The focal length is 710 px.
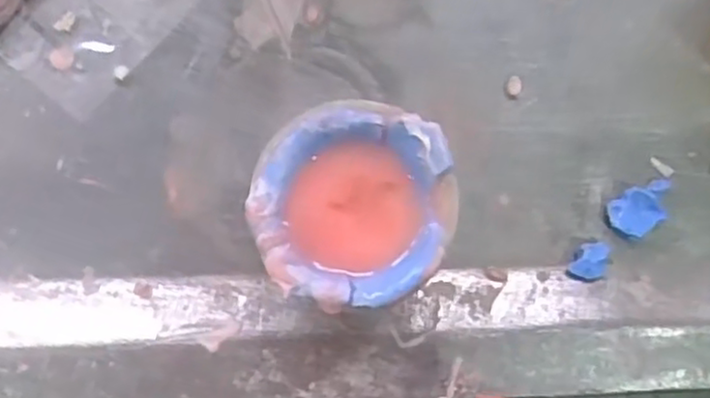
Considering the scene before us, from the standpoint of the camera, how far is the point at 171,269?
7.32 inches

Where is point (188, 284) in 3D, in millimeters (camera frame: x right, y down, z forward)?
(-44, 22, 185)

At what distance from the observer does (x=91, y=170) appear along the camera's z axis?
0.18 metres

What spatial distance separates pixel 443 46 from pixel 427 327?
7.6cm

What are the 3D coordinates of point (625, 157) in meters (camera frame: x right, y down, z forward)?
(0.077, -0.012, 0.201)

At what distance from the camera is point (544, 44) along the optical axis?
0.20 m

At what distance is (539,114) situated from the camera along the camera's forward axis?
0.646 feet

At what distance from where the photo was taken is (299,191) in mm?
161

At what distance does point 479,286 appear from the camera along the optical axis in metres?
0.19

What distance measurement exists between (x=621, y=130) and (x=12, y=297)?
17.0cm

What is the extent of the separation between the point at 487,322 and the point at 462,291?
1.0cm

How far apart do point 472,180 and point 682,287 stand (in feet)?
0.22

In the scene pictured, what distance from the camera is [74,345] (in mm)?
178

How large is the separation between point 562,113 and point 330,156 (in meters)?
0.07

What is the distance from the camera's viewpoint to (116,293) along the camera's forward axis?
18.3 centimetres

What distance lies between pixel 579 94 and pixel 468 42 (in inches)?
1.37

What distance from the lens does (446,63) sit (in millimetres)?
194

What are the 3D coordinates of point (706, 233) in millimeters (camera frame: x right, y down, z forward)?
(101, 10, 203)
